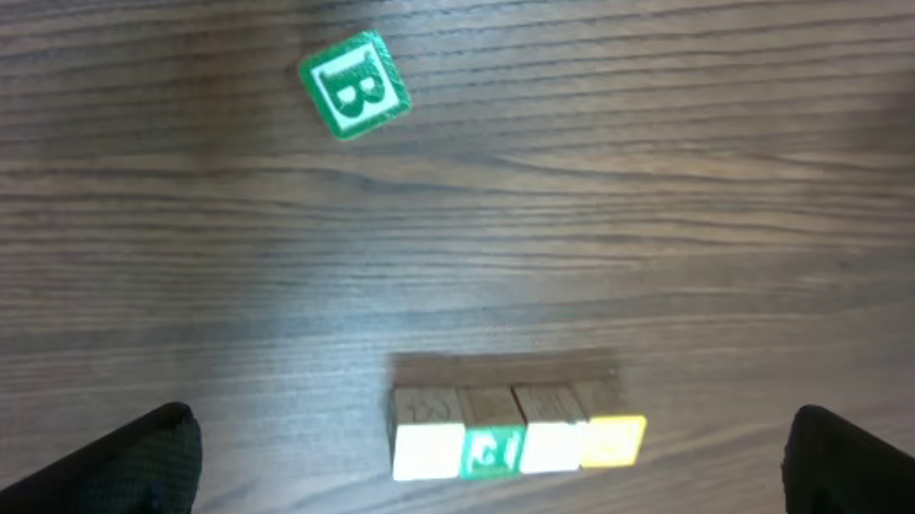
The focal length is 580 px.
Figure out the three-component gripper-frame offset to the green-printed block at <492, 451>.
To land the fingertips on the green-printed block at <492, 451>, translate the gripper 0.4 centimetres right, 13.5 centimetres down and 12.4 centimetres forward.
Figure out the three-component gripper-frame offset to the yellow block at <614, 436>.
To land the fingertips on the yellow block at <614, 436>, translate the gripper 6.4 centimetres right, 14.0 centimetres down and 13.8 centimetres forward.
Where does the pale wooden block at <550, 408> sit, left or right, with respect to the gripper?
Relative to the end effector, the pale wooden block at <550, 408> falls on the right.
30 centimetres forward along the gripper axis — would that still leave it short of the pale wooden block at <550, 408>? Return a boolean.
false
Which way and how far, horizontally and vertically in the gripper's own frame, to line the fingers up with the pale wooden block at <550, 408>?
To center the pale wooden block at <550, 408> on the tool axis, the gripper moves 3.2 centimetres right and 12.7 centimetres down.
